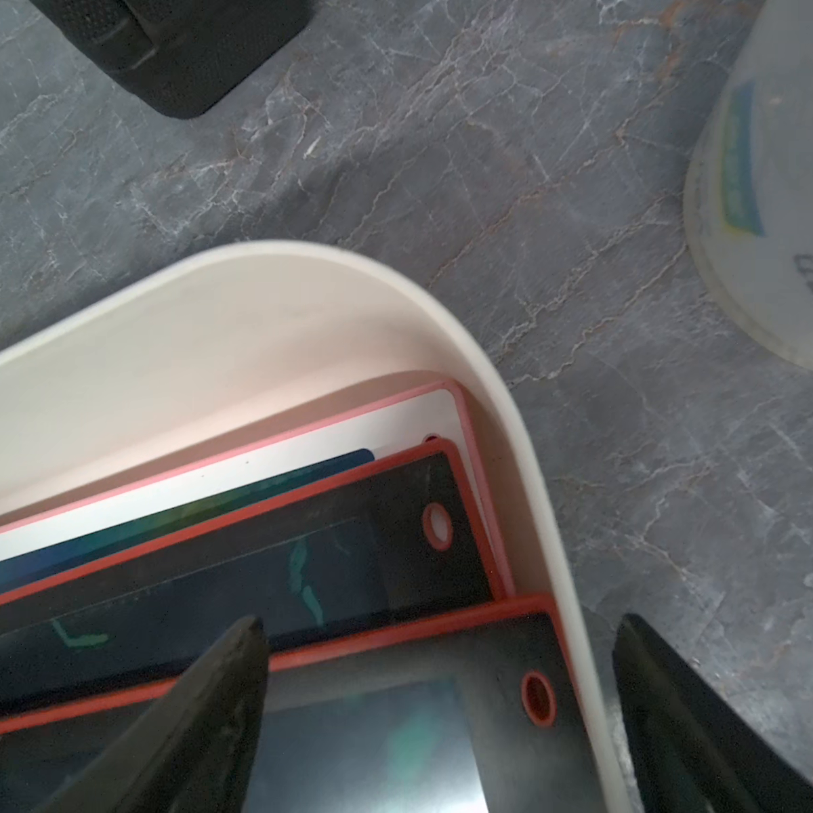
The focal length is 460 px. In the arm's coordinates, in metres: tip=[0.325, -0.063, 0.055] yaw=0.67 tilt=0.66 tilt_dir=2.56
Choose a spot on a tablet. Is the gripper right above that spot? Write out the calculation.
Tablet: pixel (423, 715)
Going straight down, the gripper lands at: (463, 627)
Error right in the image: about -0.011 m
Error up in the image: about -0.021 m
Image right, in the arm's axes = (cos(yaw), sin(yaw)) = (cos(0.67), sin(0.67)) = (0.784, 0.621)
Image up, in the arm's axes = (-sin(yaw), cos(yaw)) = (-0.621, 0.784)
Move = error right * image right + error up * image up = -0.011 * (0.784, 0.621) + (-0.021) * (-0.621, 0.784) = (0.004, -0.023) m
Goal = tip + move = (0.325, -0.063) + (0.004, -0.023) = (0.329, -0.086) m
Distance to move = sqrt(0.004^2 + (-0.023)^2) = 0.023 m
Lined up (within 0.02 m)? 0.023 >= 0.02, so no
